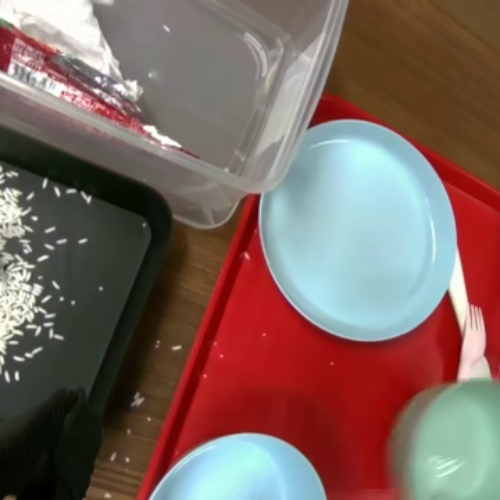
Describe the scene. A wooden table holds a red tray with light blue dishes, pale cutlery and a green rounded item. Beside it are a clear plastic bin with crumpled wrappers and a black tray scattered with white, rice-like grains. A few grains have spilled onto the table, and a dark gripper-like shape shows at the lower left.
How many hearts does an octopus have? An octopus has three hearts.
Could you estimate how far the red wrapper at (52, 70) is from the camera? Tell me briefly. 27.3cm, roughly.
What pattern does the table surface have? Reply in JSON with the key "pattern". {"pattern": "wood grain"}
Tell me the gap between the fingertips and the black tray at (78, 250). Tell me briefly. 26.0cm in a straight line.
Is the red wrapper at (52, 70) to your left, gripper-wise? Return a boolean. true
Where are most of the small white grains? On the black tray
